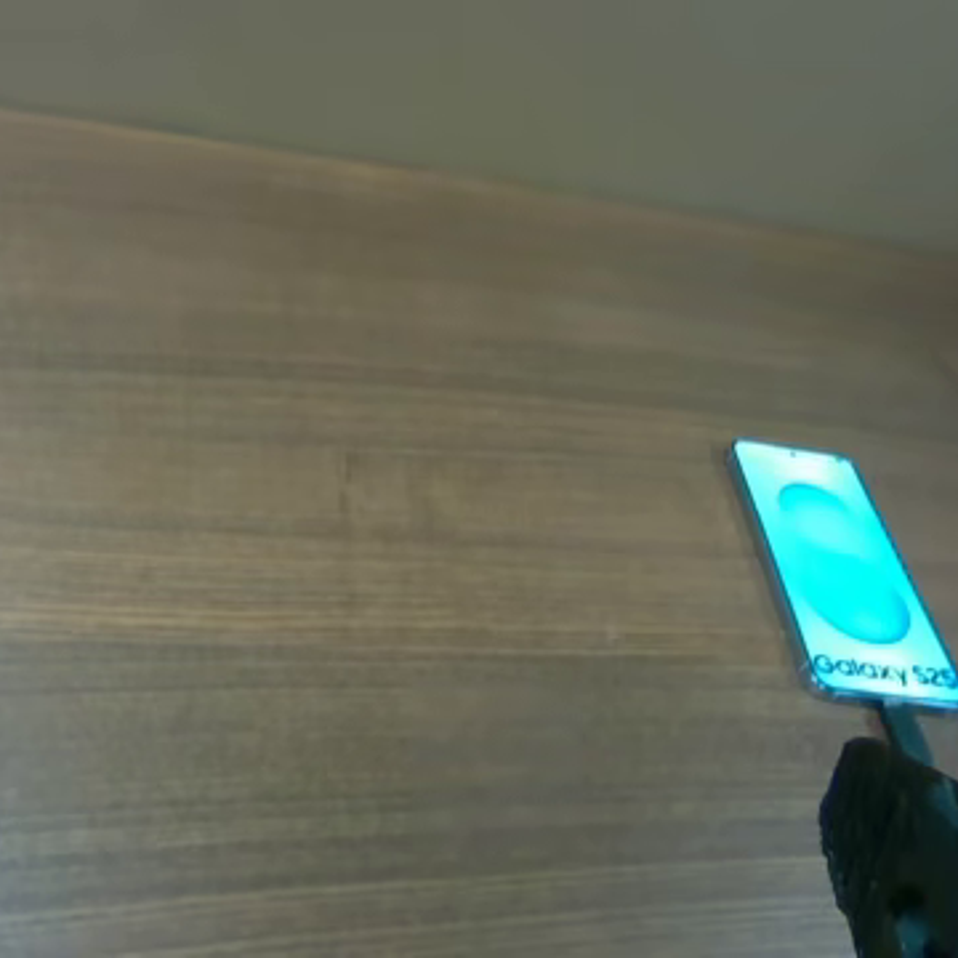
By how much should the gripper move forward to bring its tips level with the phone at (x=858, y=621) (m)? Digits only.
0.234
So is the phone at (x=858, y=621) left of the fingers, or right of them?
right
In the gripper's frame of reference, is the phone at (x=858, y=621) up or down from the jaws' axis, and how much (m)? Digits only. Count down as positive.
0.143
